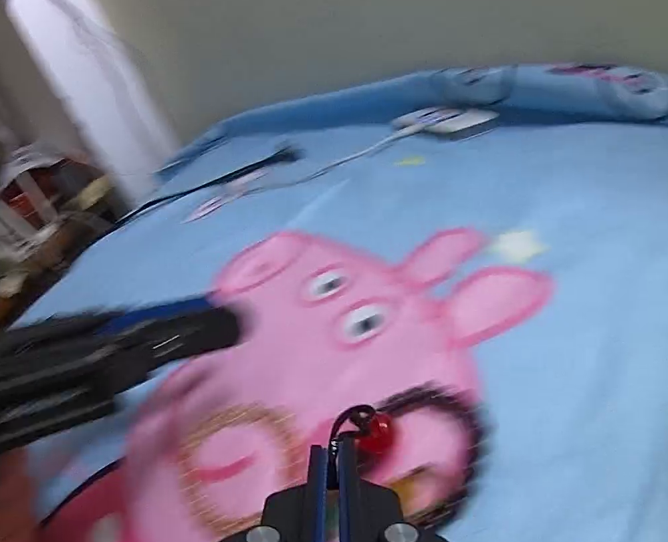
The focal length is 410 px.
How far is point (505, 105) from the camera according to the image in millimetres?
336

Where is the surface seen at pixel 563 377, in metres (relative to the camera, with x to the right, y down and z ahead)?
(0.087, 0.036, 0.135)

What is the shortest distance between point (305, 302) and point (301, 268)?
0.035 meters

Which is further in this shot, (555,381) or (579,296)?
(579,296)

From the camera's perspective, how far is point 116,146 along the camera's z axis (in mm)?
688

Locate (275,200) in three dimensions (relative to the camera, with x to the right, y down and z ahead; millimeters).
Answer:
(-53, -65, 369)

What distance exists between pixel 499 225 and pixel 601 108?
175 millimetres

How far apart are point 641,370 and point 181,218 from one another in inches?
17.42

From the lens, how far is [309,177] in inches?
14.95

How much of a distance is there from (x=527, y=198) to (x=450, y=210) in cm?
5.1

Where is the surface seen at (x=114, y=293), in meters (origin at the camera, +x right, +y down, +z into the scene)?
(-0.215, 0.014, 0.364)

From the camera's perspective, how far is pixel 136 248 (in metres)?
0.437

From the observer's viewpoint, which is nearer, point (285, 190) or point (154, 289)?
point (154, 289)

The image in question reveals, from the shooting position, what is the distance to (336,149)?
1.358 ft

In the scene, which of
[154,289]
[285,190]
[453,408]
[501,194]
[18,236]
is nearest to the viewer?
[453,408]

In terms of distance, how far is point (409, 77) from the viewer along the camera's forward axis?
399 mm

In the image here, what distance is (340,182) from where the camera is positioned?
344 millimetres

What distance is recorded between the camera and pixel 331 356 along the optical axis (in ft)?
0.623

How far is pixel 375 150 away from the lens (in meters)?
0.373

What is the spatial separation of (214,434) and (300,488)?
10.2 cm

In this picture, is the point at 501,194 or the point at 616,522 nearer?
the point at 616,522

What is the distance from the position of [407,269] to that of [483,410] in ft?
0.320

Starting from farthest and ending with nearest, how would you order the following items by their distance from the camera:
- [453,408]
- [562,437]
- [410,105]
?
[410,105] → [453,408] → [562,437]
